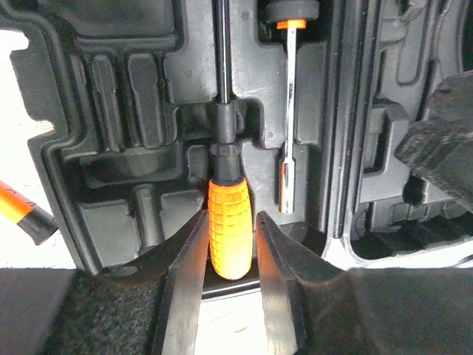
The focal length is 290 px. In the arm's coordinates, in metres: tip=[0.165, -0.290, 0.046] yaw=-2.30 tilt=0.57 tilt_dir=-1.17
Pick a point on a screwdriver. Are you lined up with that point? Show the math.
Screwdriver: at (230, 233)
Where the gripper would land: (230, 216)
Offset right in the image ≈ 0.001 m
Offset up in the image ≈ -0.010 m
Image right, in the arm's axes = (cos(yaw), sin(yaw)) = (cos(-2.30), sin(-2.30)) = (-0.666, -0.746)
Image up, in the arm's axes = (-sin(yaw), cos(yaw)) = (0.746, -0.666)
Move = offset right * image right + offset up * image up = 0.001 * (-0.666, -0.746) + (-0.010) * (0.746, -0.666) = (-0.008, 0.006) m
Target = tip + move = (0.165, -0.290) + (-0.008, 0.006) = (0.157, -0.284) m
Length of the move = sqrt((-0.008)^2 + 0.006^2) = 0.010 m
Lined up (within 0.02 m)? 0.010 < 0.02, so yes
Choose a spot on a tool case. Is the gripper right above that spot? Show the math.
Tool case: at (119, 72)
Where the gripper would land: (230, 216)
Offset right in the image ≈ -0.046 m
Offset up in the image ≈ 0.070 m
Image right, in the arm's axes = (cos(yaw), sin(yaw)) = (cos(-2.30), sin(-2.30)) = (-0.666, -0.746)
Image up, in the arm's axes = (-sin(yaw), cos(yaw)) = (0.746, -0.666)
Move = offset right * image right + offset up * image up = -0.046 * (-0.666, -0.746) + 0.070 * (0.746, -0.666) = (0.083, -0.012) m
Target = tip + move = (0.165, -0.290) + (0.083, -0.012) = (0.248, -0.302) m
Length of the move = sqrt(0.083^2 + (-0.012)^2) = 0.084 m
Lined up (within 0.02 m)? 0.084 >= 0.02, so no
